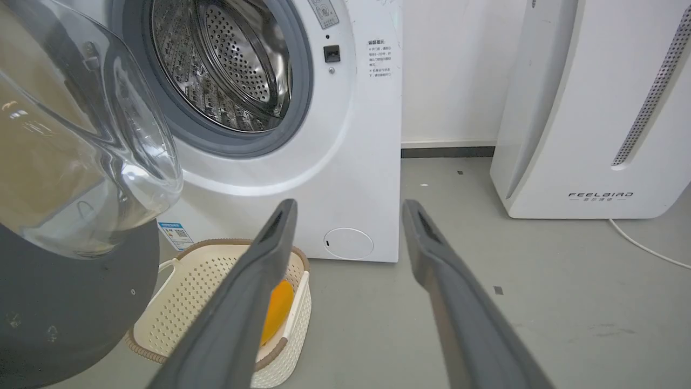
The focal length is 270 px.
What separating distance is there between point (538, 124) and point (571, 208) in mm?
254

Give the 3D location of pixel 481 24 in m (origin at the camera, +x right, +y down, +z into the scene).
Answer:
(0.387, -0.467, 0.731)

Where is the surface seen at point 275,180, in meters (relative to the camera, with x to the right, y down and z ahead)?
(-0.135, -0.023, 0.530)

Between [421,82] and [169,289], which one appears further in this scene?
[421,82]

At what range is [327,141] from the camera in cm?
45.9

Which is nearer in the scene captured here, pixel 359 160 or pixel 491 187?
pixel 359 160

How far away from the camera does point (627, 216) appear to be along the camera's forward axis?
63.3 cm

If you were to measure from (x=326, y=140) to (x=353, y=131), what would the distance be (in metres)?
0.059

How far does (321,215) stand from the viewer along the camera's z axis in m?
0.553

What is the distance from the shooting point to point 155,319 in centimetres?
47.8

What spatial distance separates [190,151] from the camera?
1.713ft

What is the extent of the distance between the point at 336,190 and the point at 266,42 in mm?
503

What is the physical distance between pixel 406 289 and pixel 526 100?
1.638 ft

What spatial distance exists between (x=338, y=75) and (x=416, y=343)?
0.495m

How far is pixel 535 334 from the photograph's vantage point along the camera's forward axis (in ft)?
1.595

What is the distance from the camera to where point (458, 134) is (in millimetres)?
930

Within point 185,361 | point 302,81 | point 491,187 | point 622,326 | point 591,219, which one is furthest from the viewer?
point 491,187

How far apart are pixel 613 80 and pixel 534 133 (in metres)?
0.158

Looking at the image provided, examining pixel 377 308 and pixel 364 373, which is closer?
pixel 364 373

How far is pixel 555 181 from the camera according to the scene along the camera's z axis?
1.969 feet

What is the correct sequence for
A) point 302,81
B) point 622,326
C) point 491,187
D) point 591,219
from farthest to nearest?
1. point 491,187
2. point 591,219
3. point 622,326
4. point 302,81

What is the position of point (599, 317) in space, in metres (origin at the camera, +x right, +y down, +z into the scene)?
(0.494, 0.244, 0.488)

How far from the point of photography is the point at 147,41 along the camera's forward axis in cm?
45.9
